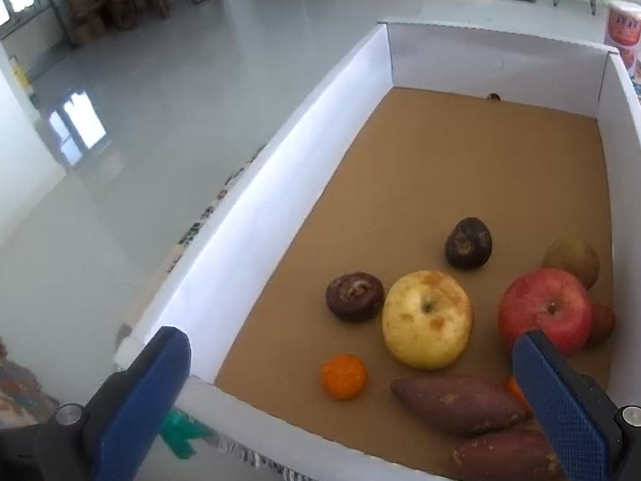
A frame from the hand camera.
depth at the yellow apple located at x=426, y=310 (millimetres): 247
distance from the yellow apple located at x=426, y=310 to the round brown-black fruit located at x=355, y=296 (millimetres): 64
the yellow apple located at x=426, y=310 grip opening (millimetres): 61
